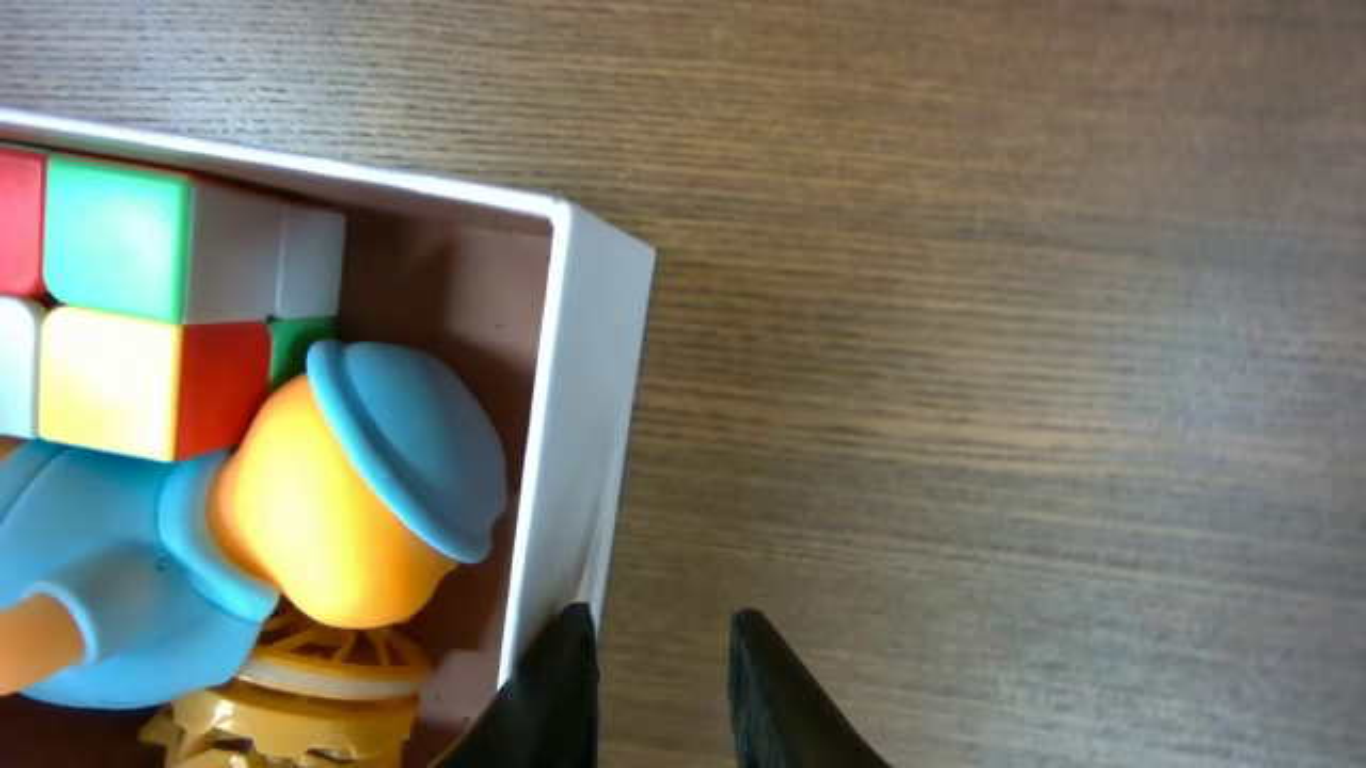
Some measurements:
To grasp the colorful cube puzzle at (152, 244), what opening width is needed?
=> 2.4 cm
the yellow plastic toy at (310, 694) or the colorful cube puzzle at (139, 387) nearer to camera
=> the colorful cube puzzle
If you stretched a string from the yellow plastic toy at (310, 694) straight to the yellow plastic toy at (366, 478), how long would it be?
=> 5.3 cm
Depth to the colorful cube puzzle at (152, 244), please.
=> 11.5 cm
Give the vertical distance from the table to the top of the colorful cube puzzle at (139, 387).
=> 5.1 cm
